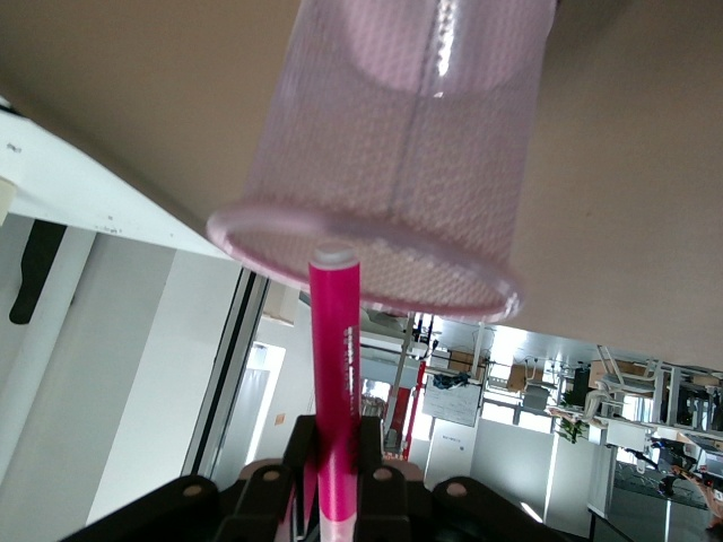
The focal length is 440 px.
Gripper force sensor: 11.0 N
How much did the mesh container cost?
The photo can't show what the mesh container cost.
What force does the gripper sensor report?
11.0 N
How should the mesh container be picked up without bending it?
Grip its rim gently.
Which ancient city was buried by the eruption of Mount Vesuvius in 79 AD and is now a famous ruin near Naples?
Pompeii was buried by the eruption of Mount Vesuvius.
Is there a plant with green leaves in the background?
Yes, there is a green plant in the background.
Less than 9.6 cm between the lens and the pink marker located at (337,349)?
no
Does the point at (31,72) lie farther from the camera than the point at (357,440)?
yes
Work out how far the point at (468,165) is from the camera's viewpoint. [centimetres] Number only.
11.7
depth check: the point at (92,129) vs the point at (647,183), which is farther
point at (92,129)
